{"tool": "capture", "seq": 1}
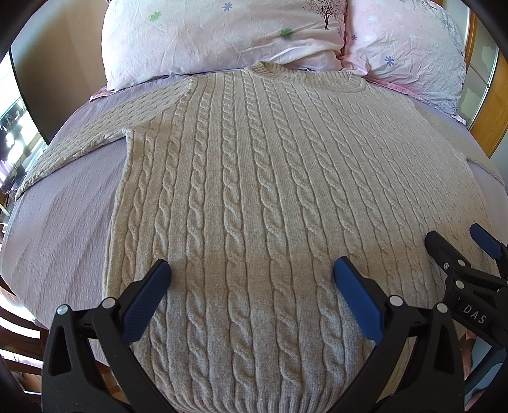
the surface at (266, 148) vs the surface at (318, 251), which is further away The surface at (266, 148) is further.
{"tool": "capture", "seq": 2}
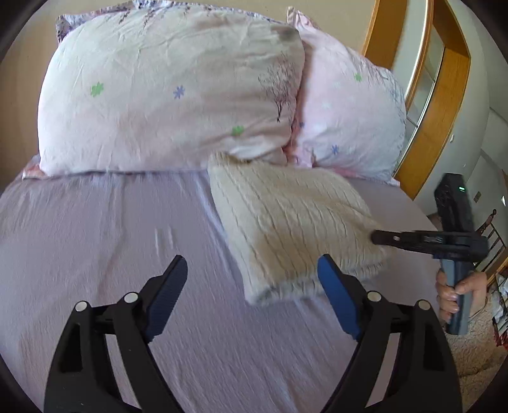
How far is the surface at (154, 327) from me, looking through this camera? About 6.3 centimeters from the camera.
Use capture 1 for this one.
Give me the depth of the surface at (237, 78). About 27.6 centimeters.
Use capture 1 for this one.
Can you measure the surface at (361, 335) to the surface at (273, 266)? It comes to 7.7 centimeters.
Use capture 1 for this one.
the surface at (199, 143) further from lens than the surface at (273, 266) yes
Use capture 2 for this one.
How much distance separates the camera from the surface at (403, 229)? About 40.3 centimeters from the camera.
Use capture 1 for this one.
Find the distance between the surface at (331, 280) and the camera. The camera is 11.5 centimeters from the surface at (331, 280).
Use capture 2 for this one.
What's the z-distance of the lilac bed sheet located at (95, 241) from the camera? Its depth is about 18.0 centimeters.
